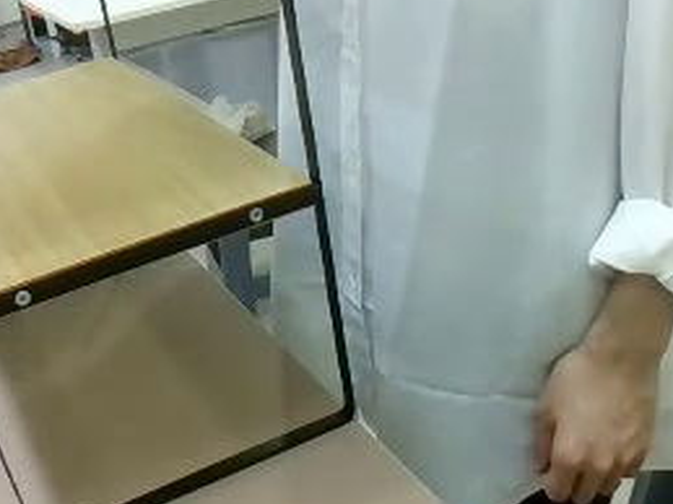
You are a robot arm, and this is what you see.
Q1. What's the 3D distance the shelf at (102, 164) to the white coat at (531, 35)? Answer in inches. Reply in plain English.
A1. The distance is about 10.9 inches.

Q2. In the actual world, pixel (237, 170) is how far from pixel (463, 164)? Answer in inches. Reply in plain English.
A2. I get 5.7 inches.

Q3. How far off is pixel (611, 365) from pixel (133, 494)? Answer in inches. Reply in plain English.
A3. 11.8 inches or so.

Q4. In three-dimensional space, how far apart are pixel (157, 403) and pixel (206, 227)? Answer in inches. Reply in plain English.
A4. approx 7.3 inches

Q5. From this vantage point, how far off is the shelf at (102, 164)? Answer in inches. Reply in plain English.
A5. The shelf at (102, 164) sits about 22.8 inches away.

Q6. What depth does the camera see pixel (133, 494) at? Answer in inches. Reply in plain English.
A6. That's 21.1 inches.

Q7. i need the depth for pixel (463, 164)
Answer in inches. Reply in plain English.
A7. Around 23.1 inches.

